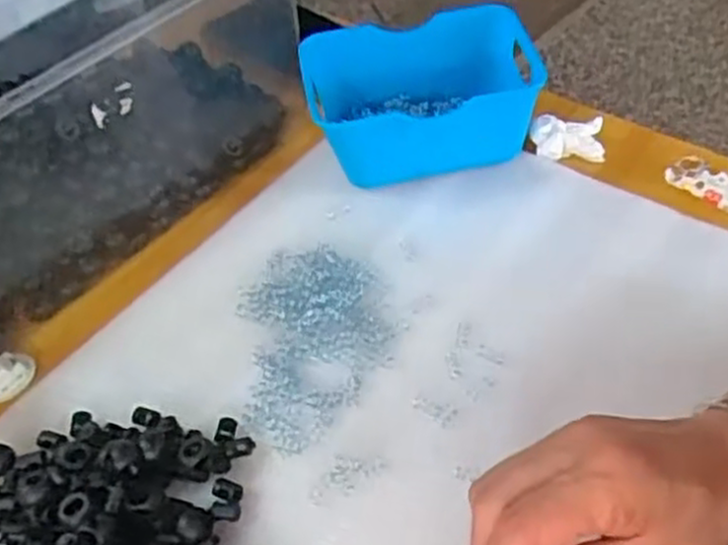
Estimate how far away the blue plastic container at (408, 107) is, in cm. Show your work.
Edges: (310, 115), (546, 68)
Real size ~ 16.5 cm
Size in pixels = sqrt((546 - 310)**2 + (115 - 68)**2) = 241 px
Focal length ~ 780 px
Depth = focal length * real size / size in pixels = 780 * 16.5 / 241 = 53.4 cm
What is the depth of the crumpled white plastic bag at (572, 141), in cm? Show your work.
Edges: (530, 140), (602, 142)
Real size ~ 5.1 cm
Size in pixels = sqrt((602 - 530)**2 + (142 - 140)**2) = 72 px
Depth = focal length * real size / size in pixels = 780 * 5.1 / 72 = 55.2 cm
